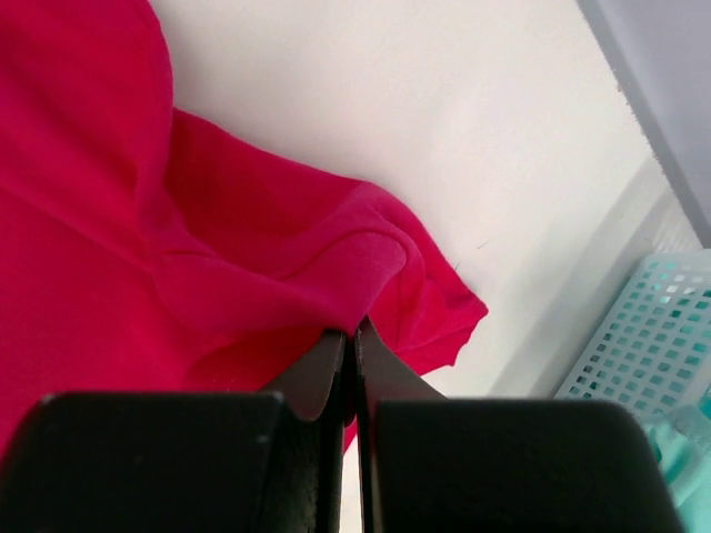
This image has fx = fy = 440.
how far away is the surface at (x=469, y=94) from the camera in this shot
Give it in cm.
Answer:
The depth of the surface at (x=469, y=94) is 27.6 centimetres.
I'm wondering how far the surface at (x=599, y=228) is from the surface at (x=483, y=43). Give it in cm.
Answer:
The real-world distance between the surface at (x=483, y=43) and the surface at (x=599, y=228) is approximately 17.9 centimetres.
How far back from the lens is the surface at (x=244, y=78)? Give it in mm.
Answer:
Relative to the camera, the surface at (x=244, y=78) sits at a depth of 220 millimetres.
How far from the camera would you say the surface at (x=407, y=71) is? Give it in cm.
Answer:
The surface at (x=407, y=71) has a depth from the camera of 25.5 centimetres.
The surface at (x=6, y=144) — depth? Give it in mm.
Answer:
The distance from the camera to the surface at (x=6, y=144) is 180 millimetres.
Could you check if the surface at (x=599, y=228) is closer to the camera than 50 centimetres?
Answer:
Yes
